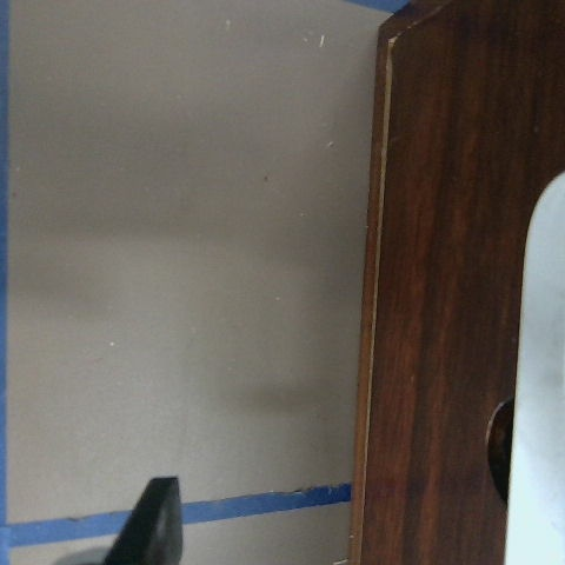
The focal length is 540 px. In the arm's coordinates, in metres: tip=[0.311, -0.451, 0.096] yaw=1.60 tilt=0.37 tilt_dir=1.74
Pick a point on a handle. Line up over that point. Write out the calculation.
Handle: pixel (554, 354)
Going straight down, the gripper lands at: (254, 401)
Offset right in the image ≈ 0.023 m
Offset up in the image ≈ 0.045 m
Image right, in the arm's axes = (cos(yaw), sin(yaw)) = (cos(1.60), sin(1.60)) = (-0.029, 1.000)
Image up, in the arm's axes = (-sin(yaw), cos(yaw)) = (-1.000, -0.029)
Move = offset right × image right + offset up × image up = 0.023 × (-0.029, 1.000) + 0.045 × (-1.000, -0.029) = (-0.046, 0.022) m
Goal = tip + move = (0.311, -0.451) + (-0.046, 0.022) = (0.265, -0.429) m
Distance to move = √((-0.046)² + 0.022²) = 0.051 m
Lined up before moving (within 0.02 m)? 0.051 ≥ 0.02, so no
